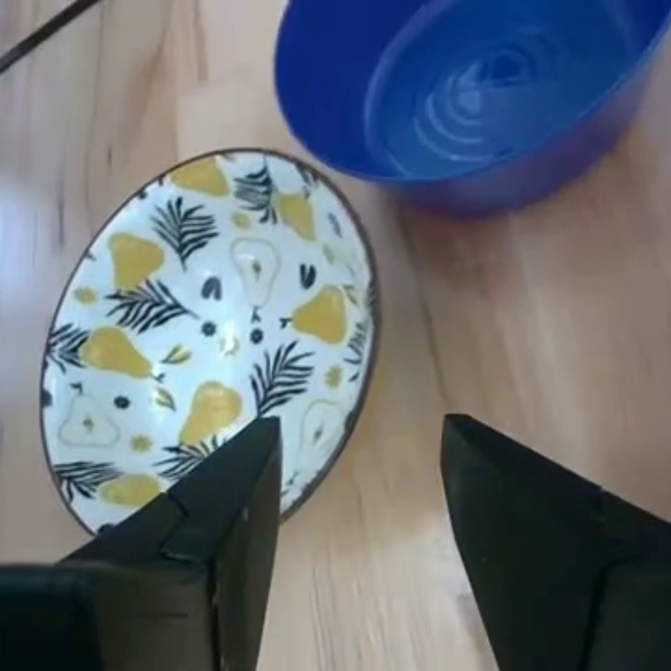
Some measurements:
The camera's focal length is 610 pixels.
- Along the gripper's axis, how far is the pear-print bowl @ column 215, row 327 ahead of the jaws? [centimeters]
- 11.4 centimeters ahead.
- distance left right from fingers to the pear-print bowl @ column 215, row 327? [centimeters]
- My estimate is 4.6 centimeters left.
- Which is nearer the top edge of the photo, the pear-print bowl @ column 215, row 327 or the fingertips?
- The pear-print bowl @ column 215, row 327 is closer to the top edge than the fingertips.
